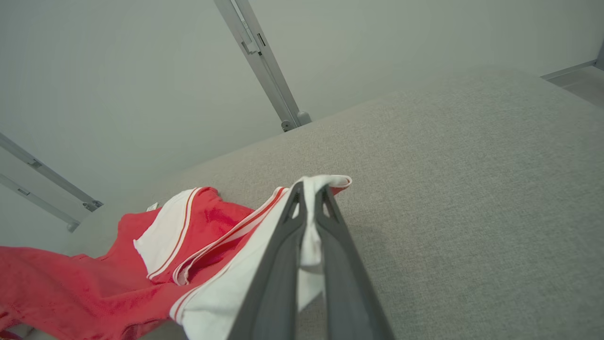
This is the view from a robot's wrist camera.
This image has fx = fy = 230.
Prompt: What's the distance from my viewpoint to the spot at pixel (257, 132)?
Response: 0.832 m

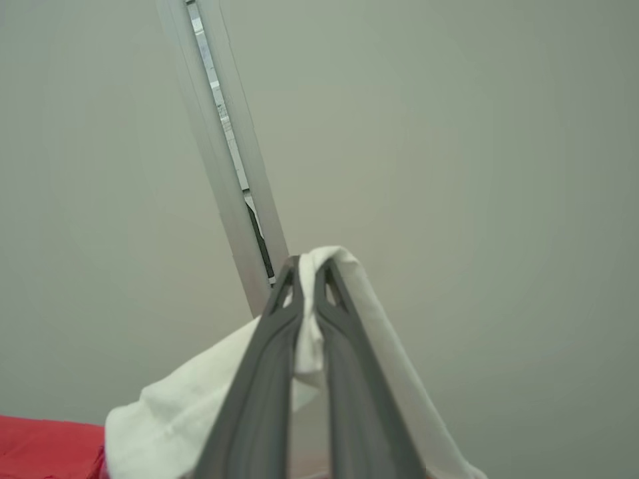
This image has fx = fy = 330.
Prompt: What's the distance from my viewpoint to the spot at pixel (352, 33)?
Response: 0.422 m

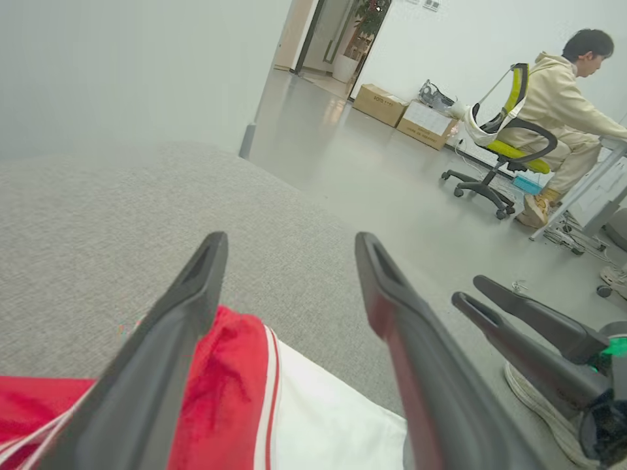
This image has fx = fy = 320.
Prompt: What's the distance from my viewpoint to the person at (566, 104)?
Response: 1.879 m

